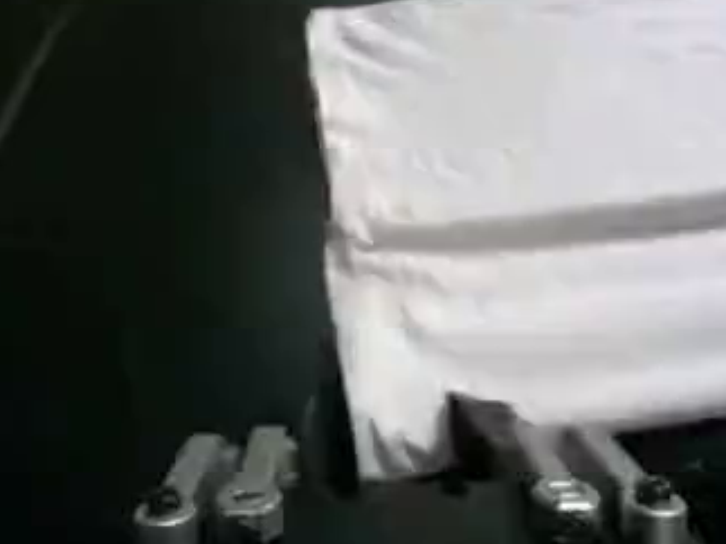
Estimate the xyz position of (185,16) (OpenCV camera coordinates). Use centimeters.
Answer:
(-13.3, -19.1, 54.5)

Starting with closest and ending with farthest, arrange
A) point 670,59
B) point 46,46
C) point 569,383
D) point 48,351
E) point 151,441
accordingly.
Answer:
point 569,383
point 151,441
point 48,351
point 670,59
point 46,46

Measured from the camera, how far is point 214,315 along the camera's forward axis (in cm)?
30.9

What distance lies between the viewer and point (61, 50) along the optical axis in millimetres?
528

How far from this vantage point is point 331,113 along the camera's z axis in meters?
0.392

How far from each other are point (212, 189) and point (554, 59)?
0.629ft

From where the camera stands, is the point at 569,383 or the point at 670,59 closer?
the point at 569,383

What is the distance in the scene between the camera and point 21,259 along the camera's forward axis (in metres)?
0.352

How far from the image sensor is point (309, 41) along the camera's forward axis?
18.49 inches

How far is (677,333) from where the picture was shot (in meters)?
0.239

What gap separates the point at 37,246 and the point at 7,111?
6.22 inches

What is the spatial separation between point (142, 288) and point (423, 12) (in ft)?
0.820

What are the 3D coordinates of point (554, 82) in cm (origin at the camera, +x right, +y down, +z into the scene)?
(9.6, -9.6, 37.1)

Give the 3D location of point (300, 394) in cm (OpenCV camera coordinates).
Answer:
(-2.3, 4.4, 27.3)

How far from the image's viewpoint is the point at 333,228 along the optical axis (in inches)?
12.84

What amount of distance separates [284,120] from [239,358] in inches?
6.89

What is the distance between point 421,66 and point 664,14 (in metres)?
0.140

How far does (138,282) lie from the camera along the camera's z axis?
330 millimetres

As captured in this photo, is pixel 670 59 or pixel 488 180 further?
pixel 670 59

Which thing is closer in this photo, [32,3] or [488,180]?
[488,180]

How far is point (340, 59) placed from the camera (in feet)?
1.409

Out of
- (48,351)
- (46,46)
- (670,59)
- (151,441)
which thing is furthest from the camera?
(46,46)

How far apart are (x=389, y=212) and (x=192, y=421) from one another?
0.113m
